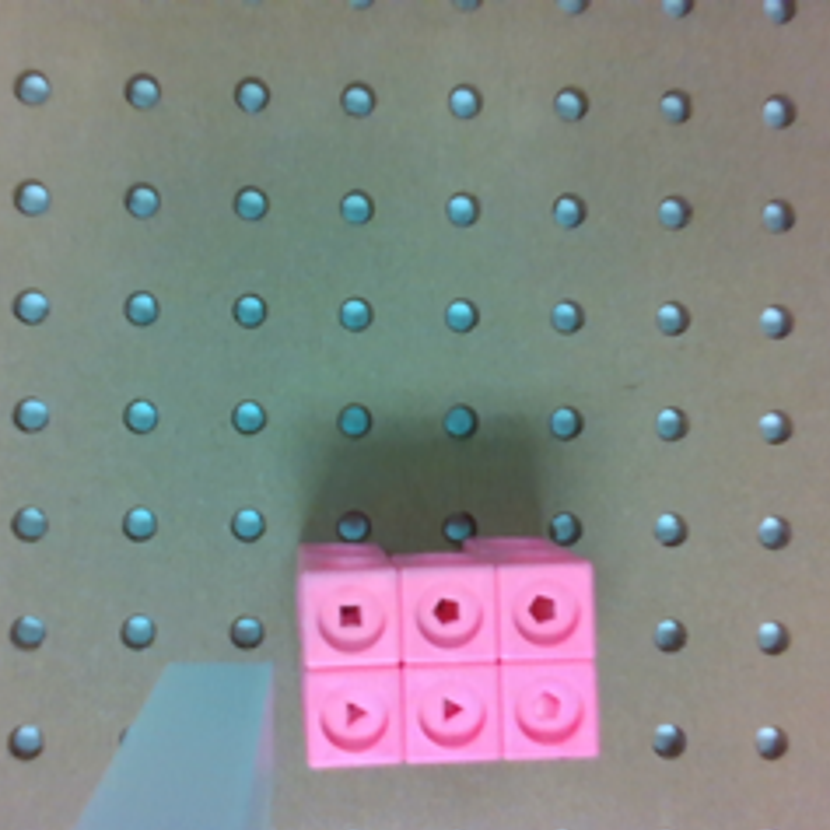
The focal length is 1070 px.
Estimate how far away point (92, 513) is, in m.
0.252
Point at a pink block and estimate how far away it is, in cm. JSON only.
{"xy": [351, 709], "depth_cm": 21.7}
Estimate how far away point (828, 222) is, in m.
0.262
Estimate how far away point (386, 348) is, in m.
0.255
